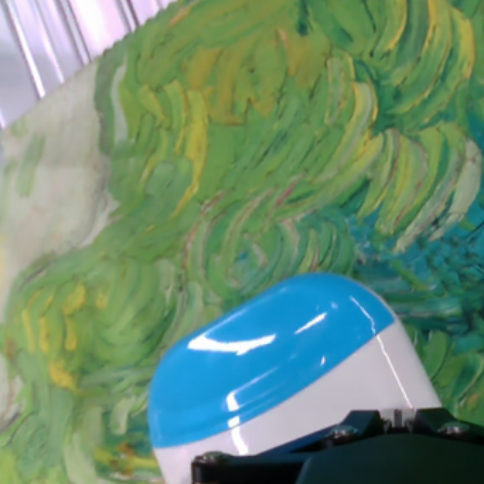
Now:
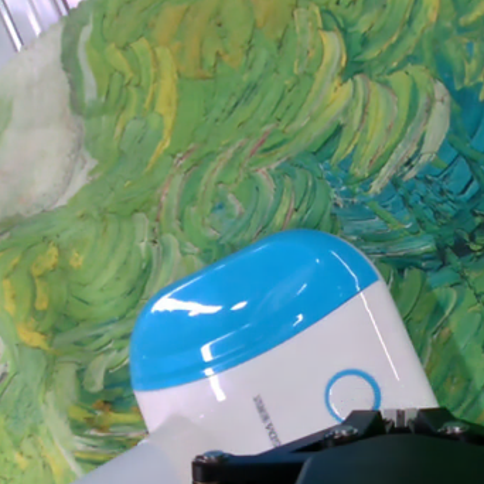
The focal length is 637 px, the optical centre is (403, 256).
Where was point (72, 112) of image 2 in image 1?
[100, 152]
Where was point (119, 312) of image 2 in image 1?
[134, 358]
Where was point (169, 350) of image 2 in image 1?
[184, 401]
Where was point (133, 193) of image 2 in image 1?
[158, 236]
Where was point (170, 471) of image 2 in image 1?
out of view
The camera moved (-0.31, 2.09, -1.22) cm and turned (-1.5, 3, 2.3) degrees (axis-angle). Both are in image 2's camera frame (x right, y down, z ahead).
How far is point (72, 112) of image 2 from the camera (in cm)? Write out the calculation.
Match in image 1: (100, 152)
Lens distortion: small
Without the rotation = (100, 152) rotated by (1.5, -3, -2.3) degrees = (52, 145)
Shift in y = 145 − 112 = 33 px
Pixels from centre = 145 − 256 = -111 px
Depth = (focal length × move down − pixels from centre × move ahead) / shift = (637 × 2.09 − (-111) × (-1.22)) / 33 = (1331.33 − 135.42) / 33 = 1195.91 / 33 = 36.2 cm
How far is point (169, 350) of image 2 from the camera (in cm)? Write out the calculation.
Match in image 1: (184, 401)
Lens distortion: small
Without the rotation = (184, 401) rotated by (1.5, -3, -2.3) degrees = (153, 396)
Shift in y = 396 − 350 = 46 px
Pixels from centre = 396 − 256 = 140 px
Depth = (focal length × move down − pixels from centre × move ahead) / shift = (637 × 2.09 − 140 × (-1.22)) / 46 = (1331.33 − (-170.8)) / 46 = 1502.13 / 46 = 32.7 cm
